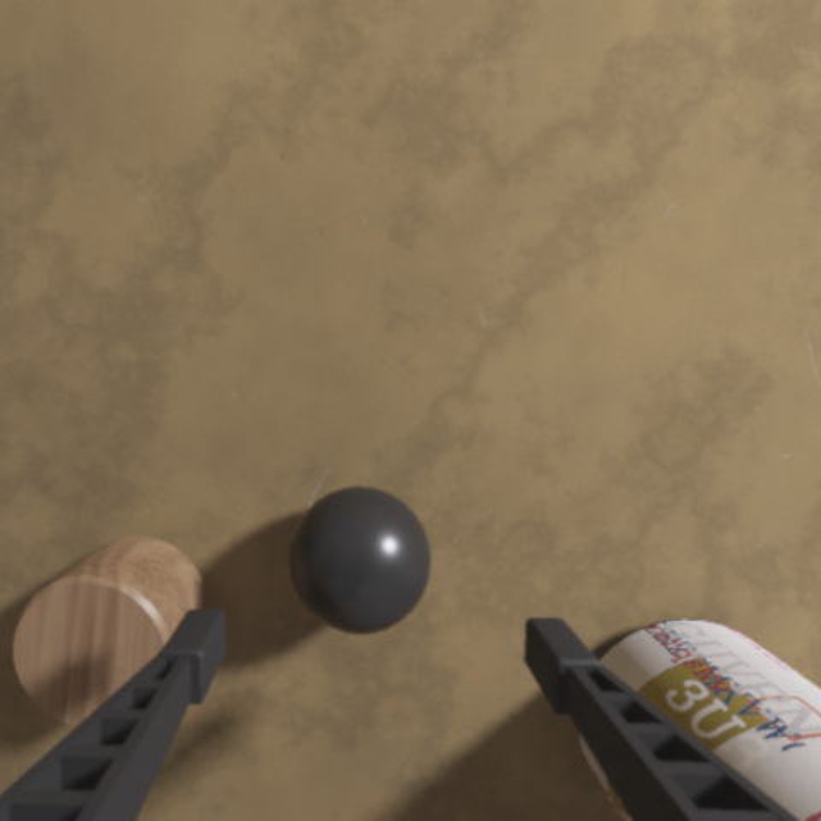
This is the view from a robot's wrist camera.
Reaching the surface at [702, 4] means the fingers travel ten centimetres right, sixteen centimetres up and five centimetres forward.
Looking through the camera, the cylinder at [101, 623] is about thirteen centimetres away.
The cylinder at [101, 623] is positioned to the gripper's left.
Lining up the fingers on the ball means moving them zero centimetres left and one centimetre up.
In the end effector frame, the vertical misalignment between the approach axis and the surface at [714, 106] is thirteen centimetres up.
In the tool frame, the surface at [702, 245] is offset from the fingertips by ten centimetres right, nine centimetres up and five centimetres forward.
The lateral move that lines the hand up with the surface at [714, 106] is ten centimetres right.
